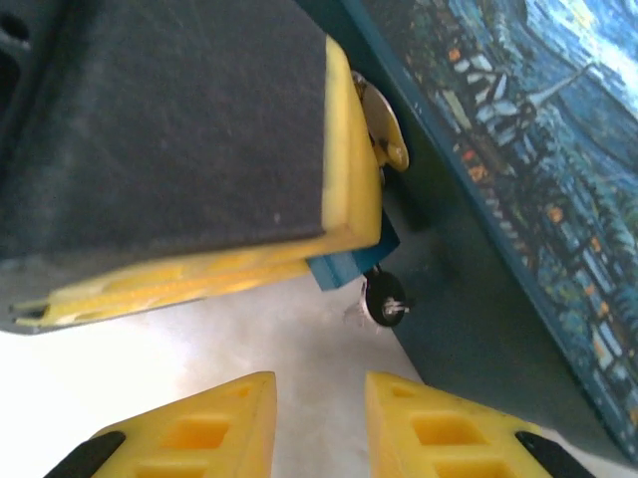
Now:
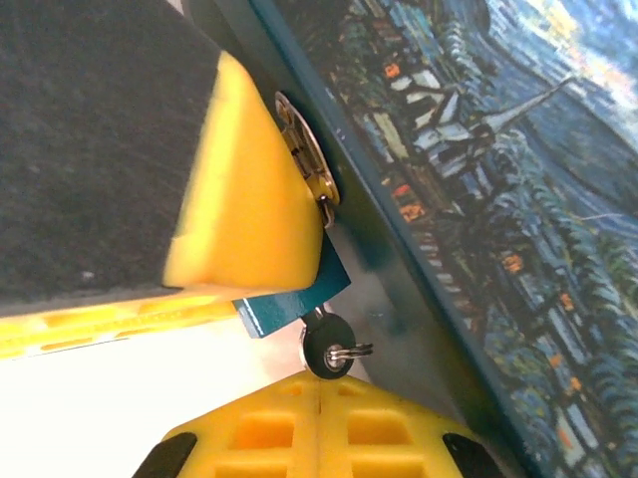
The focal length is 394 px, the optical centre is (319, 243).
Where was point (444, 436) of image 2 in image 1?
on the gripper
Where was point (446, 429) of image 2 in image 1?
on the gripper
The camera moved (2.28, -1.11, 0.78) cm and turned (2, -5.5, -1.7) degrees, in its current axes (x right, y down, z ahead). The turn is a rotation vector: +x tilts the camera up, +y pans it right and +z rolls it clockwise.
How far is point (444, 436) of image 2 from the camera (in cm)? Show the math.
Same point in image 1: it moves with the camera, so can't triangulate
Depth by eye ≈ 6.3 cm
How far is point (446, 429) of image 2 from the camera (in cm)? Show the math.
Same point in image 1: it moves with the camera, so can't triangulate
Depth by eye ≈ 6.4 cm
